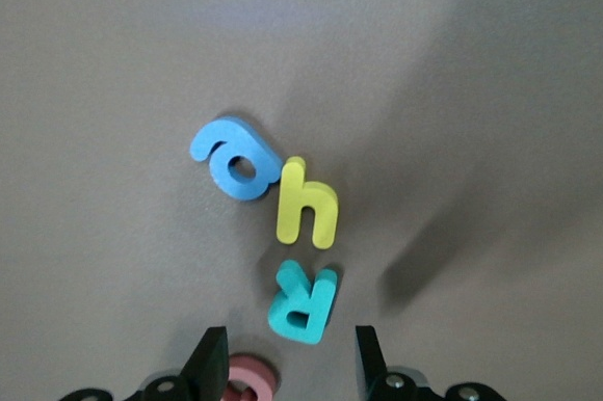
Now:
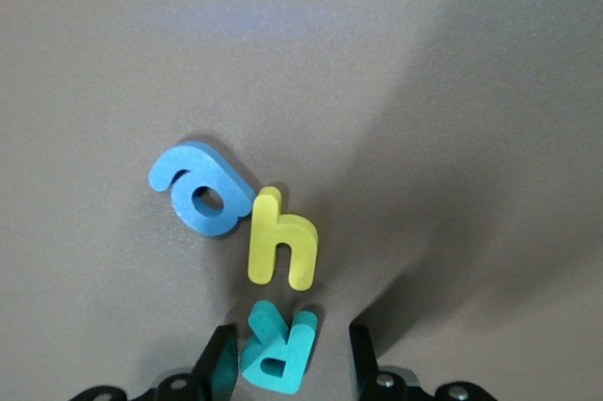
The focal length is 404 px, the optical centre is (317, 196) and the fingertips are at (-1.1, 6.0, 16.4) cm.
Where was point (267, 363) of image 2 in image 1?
[292, 315]
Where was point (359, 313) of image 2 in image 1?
[375, 271]
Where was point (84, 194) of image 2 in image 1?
[132, 165]
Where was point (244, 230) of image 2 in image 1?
[274, 194]
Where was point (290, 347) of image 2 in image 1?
[313, 301]
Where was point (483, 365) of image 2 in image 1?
[495, 319]
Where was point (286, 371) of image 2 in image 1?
[309, 323]
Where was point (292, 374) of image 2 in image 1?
[315, 326]
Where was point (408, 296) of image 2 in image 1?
[420, 256]
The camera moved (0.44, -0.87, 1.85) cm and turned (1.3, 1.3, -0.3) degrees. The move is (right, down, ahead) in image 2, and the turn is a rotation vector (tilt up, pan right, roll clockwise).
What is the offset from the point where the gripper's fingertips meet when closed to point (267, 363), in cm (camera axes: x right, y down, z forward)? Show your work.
Same point in image 1: (292, 315)
Lens distortion: small
With the camera's turn undone = (292, 315) rotated by (-1.3, -1.3, 0.3) degrees = (282, 325)
Disparity in y = 325 - 363 = -38 px
Pixels from centre = 325 - 196 = 129 px
Depth = (focal length * move down - pixels from centre * move ahead) / disparity = (404 * (-0.87) - 129 * 1.85) / (-38) = (-351.48 - 238.65) / (-38) = -590.13 / (-38) = 15.5 cm
Right of the camera = (x - centre x) * depth / focal length = (267 - 317) * 15.5 / 404 = -1.9 cm
Down from the camera = (y - centre y) * depth / focal length = (363 - 196) * 15.5 / 404 = 6.4 cm
From the fingertips = (right, down, depth) - fingertips = (-1.9, 6.4, 15.5) - (-1.1, 6.0, 16.4) = (-0.8, 0.4, -0.9) cm
Between the fingers? yes
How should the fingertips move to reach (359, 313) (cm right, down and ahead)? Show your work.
Same point in image 1: (375, 271)
Lens distortion: small
With the camera's turn undone = (375, 271) rotated by (-1.3, -1.3, 0.3) degrees = (365, 281)
Disparity in y = 281 - 313 = -32 px
Pixels from centre = 281 - 196 = 85 px
Depth = (focal length * move down - pixels from centre * move ahead) / disparity = (404 * (-0.87) - 85 * 1.85) / (-32) = (-351.48 - 157.25) / (-32) = -508.73 / (-32) = 15.9 cm
Right of the camera = (x - centre x) * depth / focal length = (359 - 317) * 15.9 / 404 = 1.7 cm
Down from the camera = (y - centre y) * depth / focal length = (313 - 196) * 15.9 / 404 = 4.6 cm
From the fingertips = (right, down, depth) - fingertips = (1.7, 4.6, 15.9) - (-1.1, 6.0, 16.4) = (2.8, -1.4, -0.5) cm
Between the fingers? maybe
